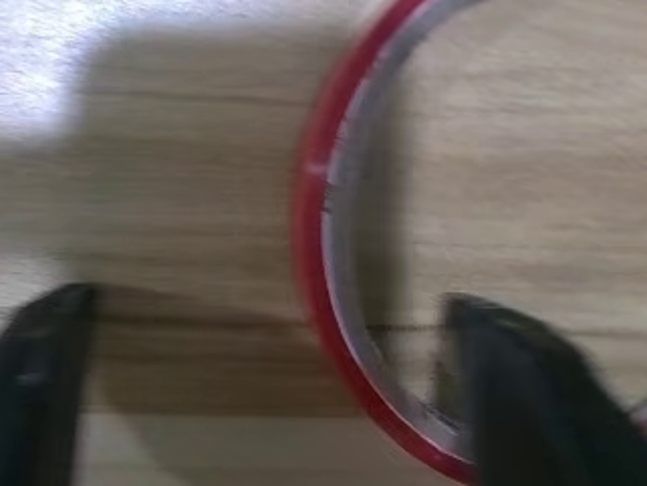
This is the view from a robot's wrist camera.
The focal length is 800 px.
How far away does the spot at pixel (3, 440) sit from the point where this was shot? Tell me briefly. 81 millimeters, roughly.
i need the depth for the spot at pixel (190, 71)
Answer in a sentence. It's 128 millimeters away.
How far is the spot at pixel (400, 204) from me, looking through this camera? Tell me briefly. Depth: 139 millimeters.
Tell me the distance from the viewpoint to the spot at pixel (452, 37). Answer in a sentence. I'd estimate 138 millimeters.
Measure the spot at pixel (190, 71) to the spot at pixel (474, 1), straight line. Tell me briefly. Estimated: 48 millimeters.
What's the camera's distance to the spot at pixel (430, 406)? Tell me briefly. 142 millimeters.
